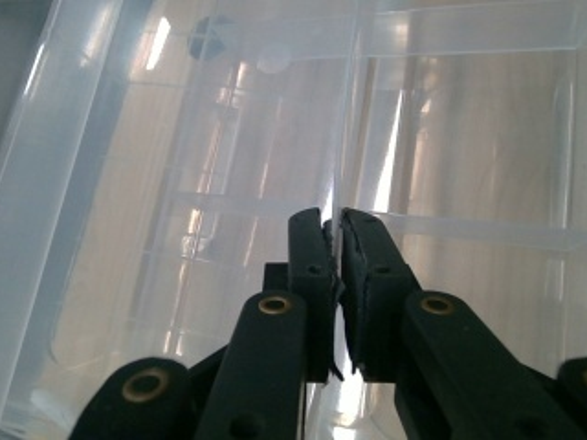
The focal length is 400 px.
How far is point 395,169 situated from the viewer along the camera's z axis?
0.294 m

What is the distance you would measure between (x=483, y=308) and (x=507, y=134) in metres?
0.120

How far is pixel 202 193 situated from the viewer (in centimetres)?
34.6

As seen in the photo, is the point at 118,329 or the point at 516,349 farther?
the point at 118,329

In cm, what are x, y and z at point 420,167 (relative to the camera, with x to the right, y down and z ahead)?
(9.2, -3.8, 28.8)

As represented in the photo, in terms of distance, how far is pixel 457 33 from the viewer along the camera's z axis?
29.8cm

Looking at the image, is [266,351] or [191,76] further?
[191,76]

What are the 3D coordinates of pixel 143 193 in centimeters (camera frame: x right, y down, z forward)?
(-13.9, -2.5, 36.8)

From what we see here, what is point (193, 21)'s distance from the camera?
394mm

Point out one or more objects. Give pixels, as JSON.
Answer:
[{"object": "lid", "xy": [332, 197]}]

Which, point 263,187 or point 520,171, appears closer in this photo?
point 520,171

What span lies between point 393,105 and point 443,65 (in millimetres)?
47

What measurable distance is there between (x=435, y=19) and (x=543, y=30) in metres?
0.075

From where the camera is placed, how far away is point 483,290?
25.7 centimetres

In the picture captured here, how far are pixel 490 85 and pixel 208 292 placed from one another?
26.5 centimetres

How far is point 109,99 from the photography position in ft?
1.336

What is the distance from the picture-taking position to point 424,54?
12.04 inches

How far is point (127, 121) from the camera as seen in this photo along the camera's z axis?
1.292ft
